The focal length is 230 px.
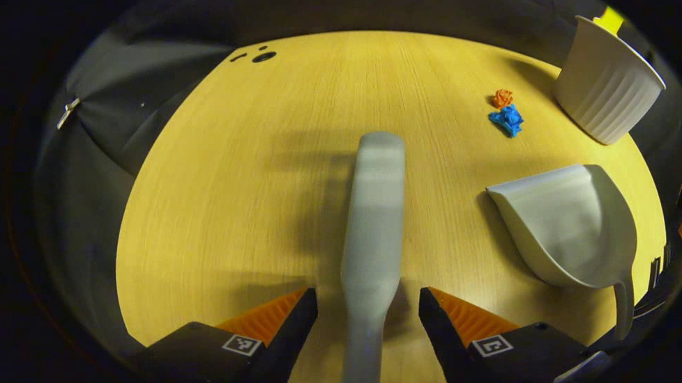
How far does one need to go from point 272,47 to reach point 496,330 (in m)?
0.601

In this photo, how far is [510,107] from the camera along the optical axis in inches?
8.14

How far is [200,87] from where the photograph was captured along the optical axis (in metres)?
0.348

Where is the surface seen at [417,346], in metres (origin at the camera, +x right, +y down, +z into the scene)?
(0.057, 0.144, 0.132)

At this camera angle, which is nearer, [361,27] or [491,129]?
[491,129]

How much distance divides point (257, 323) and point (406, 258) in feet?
0.414

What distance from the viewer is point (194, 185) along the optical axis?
0.226m

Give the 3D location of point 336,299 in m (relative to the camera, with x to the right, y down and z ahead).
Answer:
(-0.006, 0.098, 0.158)

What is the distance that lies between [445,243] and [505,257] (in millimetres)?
64

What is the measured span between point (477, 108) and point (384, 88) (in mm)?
130

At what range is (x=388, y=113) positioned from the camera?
24.4 cm

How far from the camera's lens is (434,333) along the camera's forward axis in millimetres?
97

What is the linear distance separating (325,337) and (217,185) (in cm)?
20.2

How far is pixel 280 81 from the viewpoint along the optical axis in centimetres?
30.4

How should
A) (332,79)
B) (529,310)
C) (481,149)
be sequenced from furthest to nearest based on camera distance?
(332,79) > (481,149) > (529,310)

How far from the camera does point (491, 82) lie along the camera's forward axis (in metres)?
0.266

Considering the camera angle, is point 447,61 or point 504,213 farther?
point 447,61

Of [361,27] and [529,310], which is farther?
[361,27]

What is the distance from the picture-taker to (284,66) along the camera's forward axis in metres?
0.328

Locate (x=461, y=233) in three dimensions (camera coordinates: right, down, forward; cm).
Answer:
(10.5, 4.2, 17.2)

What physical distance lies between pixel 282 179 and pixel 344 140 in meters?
0.079

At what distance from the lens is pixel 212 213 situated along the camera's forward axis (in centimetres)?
20.7

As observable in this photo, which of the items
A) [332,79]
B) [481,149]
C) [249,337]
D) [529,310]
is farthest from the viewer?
[332,79]
